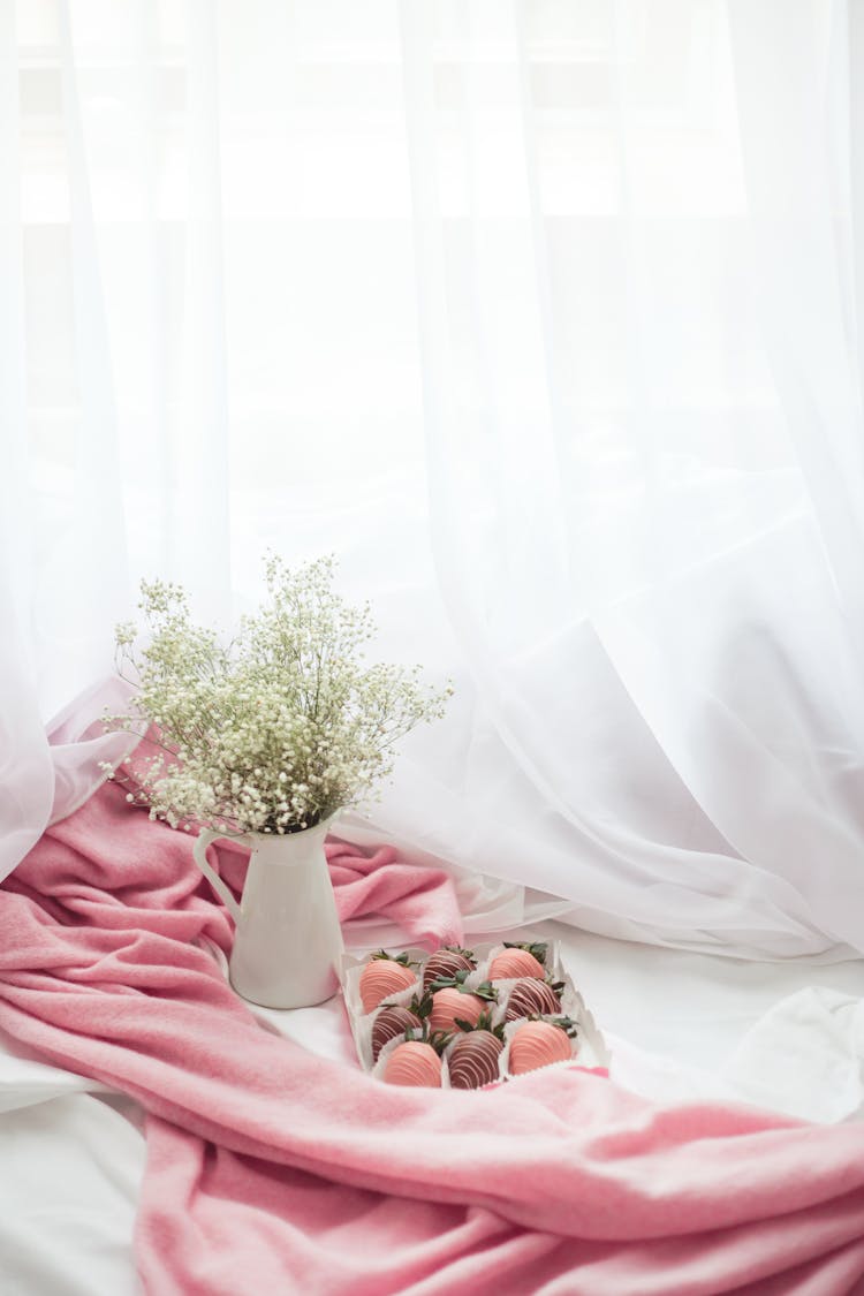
The span of the baby's breath bouquet from edge to edge is 0.3 meters.
Measured along its longest side, the pitcher handle is about 0.1 meters.
The distance between the lens and the pitcher handle is 2.1 meters.
The distance separating the pitcher handle at pixel x=212, y=872 and the baby's breath bouquet at pixel x=264, y=706 is roughly 0.2 meters.
